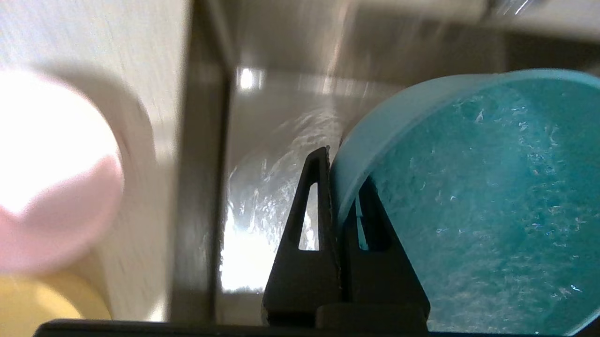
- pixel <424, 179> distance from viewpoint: 14.5 cm.
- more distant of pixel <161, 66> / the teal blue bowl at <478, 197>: Pixel <161, 66>.
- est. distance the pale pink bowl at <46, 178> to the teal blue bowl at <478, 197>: 28.0 cm.
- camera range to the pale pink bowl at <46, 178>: 21.8 cm.
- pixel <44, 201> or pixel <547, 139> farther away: Pixel <44, 201>.
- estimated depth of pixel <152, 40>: 23.0 cm.
